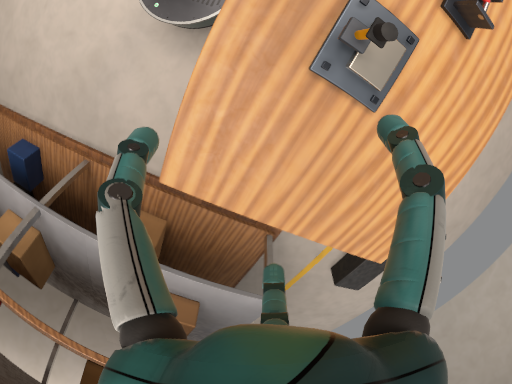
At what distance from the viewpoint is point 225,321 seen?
1.37 m

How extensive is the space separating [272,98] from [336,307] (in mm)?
2994

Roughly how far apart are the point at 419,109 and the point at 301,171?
34.8 cm

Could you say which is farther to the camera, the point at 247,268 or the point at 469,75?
the point at 247,268

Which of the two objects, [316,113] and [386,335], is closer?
[386,335]

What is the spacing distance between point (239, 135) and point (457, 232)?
2.77 metres

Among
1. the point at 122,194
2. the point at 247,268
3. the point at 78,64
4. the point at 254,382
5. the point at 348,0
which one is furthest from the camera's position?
the point at 247,268

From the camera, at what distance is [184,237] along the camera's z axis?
1.69 m

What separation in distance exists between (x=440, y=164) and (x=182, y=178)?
740mm

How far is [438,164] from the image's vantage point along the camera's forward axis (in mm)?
489

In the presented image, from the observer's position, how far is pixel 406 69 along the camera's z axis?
1.179ft

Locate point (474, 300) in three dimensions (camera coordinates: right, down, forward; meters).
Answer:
(4.373, 2.172, 2.436)

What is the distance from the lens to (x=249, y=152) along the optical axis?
50.1 cm

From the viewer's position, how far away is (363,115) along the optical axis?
0.43m

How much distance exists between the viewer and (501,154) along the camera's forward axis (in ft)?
3.85

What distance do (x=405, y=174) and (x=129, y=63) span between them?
4.764ft

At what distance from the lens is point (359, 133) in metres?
0.46

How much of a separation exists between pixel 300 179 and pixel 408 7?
1.657ft

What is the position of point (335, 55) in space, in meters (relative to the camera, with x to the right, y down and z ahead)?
(0.156, -0.267, 0.354)

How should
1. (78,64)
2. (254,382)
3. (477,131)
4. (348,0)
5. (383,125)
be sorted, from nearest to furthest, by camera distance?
1. (254,382)
2. (383,125)
3. (348,0)
4. (477,131)
5. (78,64)

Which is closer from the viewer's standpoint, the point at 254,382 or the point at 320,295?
the point at 254,382

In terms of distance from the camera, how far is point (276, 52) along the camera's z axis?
0.37 m

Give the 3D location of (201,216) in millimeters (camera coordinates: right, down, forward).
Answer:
(-394, 177, 1551)
